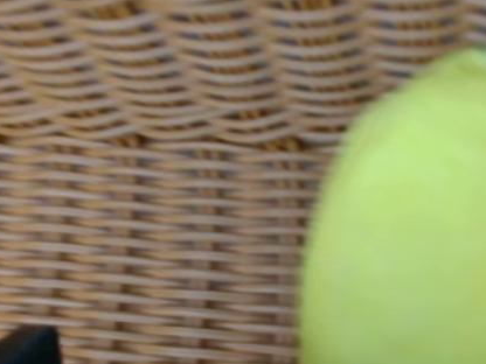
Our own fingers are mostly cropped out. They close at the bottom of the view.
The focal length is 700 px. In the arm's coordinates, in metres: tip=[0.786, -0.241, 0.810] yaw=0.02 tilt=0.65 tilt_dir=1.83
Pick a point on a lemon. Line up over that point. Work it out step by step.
Lemon: at (463, 259)
Where the gripper would land: (349, 362)
Offset right in the image ≈ 0.019 m
Offset up in the image ≈ 0.017 m
Image right, in the arm's axes = (cos(yaw), sin(yaw)) = (cos(0.02), sin(0.02)) = (1.000, 0.020)
Image up, in the arm's axes = (-sin(yaw), cos(yaw)) = (-0.020, 1.000)
Move = offset right × image right + offset up × image up = 0.019 × (1.000, 0.020) + 0.017 × (-0.020, 1.000) = (0.019, 0.017) m
Target = tip + move = (0.786, -0.241) + (0.019, 0.017) = (0.805, -0.224) m
Length of the move = √(0.019² + 0.017²) = 0.025 m
Lined up before moving (within 0.02 m)? 0.025 ≥ 0.02, so no
